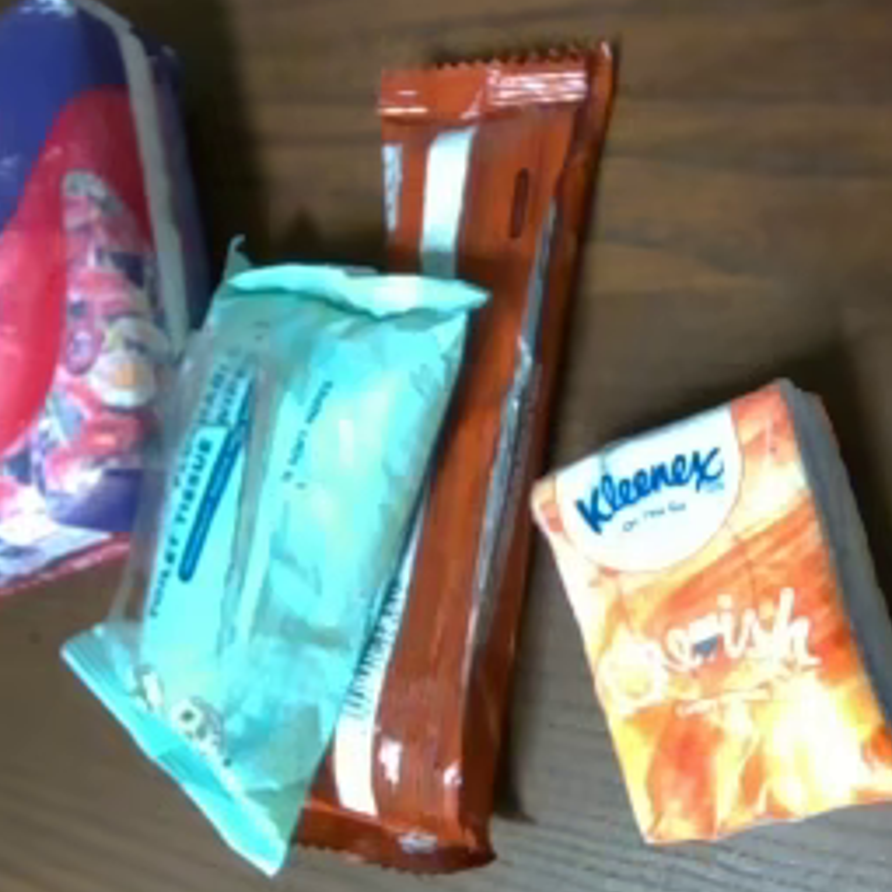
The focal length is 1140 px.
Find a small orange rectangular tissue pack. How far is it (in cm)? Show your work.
Position in the image: (753, 676)
Edge pixels: (668, 429), (799, 817)
Span in the image = √((799 − 668)² + (817 − 429)²) = 410 px
Real span ≈ 7.2 cm
Depth = focal length × real span ÷ span in the image = 1140 × 7.2 ÷ 410 = 20.0 cm
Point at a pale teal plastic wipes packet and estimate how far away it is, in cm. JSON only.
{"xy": [309, 397], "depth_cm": 22.3}
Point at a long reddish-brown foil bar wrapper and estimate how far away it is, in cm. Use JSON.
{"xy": [494, 127], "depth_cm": 23.7}
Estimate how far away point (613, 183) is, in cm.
24.0
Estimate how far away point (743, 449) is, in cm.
19.6
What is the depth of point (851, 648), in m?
0.187
